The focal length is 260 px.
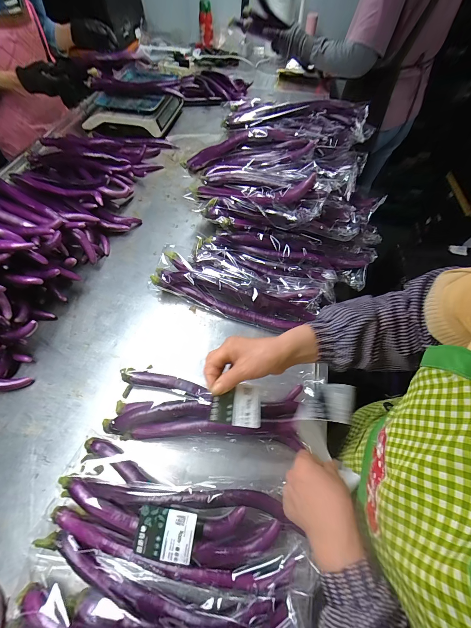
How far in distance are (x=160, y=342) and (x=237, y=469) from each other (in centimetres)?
30.5

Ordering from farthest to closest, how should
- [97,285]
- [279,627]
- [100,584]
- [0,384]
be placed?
[97,285] > [0,384] > [100,584] > [279,627]

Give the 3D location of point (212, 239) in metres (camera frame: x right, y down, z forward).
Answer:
(-0.058, -0.187, 0.645)

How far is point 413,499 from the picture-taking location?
20.5 cm

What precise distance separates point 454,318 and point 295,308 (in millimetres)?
292

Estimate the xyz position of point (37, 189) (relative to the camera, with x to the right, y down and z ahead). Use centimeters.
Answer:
(-56.8, -35.7, 73.7)

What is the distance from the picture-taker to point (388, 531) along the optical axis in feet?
0.698

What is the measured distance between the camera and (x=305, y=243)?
2.094 ft

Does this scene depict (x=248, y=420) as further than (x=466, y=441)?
Yes

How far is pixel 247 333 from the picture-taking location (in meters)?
0.590

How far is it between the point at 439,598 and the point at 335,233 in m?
0.574

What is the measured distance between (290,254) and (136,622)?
671 millimetres

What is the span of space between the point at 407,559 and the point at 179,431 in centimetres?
33.7

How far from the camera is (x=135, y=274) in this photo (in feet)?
2.231

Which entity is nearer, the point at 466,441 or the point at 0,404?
the point at 466,441

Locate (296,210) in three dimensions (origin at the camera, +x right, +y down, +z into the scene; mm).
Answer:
(132, -223, 556)

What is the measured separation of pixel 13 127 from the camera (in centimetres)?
101.6

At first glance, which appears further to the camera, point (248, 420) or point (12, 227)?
point (12, 227)

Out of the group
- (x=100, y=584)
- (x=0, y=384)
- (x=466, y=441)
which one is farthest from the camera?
(x=0, y=384)

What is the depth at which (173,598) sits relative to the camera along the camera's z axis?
1.149 feet

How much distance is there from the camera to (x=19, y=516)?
0.412 metres

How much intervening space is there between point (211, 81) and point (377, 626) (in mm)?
1626

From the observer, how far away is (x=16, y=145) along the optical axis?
106.6 centimetres
